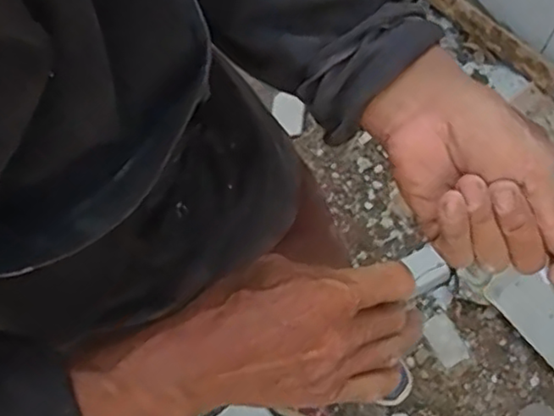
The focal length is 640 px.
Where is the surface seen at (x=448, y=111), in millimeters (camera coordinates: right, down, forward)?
(96, -53, 351)

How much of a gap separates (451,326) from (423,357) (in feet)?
0.30

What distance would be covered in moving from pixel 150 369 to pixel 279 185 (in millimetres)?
319

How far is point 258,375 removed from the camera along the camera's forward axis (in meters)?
0.39

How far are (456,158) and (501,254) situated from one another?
0.205 ft

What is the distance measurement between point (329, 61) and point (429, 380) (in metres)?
1.08

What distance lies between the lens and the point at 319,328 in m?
0.38

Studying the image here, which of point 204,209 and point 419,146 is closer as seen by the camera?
point 419,146

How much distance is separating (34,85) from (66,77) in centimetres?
1.3

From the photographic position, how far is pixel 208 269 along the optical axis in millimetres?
607

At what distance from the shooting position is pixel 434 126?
1.170ft

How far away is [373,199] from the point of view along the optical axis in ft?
4.78

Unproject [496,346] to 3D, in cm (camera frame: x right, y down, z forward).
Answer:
(47.3, 29.9, 132.3)

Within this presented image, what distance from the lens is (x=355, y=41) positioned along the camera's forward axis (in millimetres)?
364

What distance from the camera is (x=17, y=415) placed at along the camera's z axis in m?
0.36

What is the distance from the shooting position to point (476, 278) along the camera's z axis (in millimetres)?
1294

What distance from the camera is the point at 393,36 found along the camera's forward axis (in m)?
0.37

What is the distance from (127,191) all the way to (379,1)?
0.598 ft

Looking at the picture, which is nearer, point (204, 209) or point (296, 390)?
point (296, 390)

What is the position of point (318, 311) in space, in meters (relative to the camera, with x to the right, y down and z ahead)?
(0.025, 0.061, 0.378)
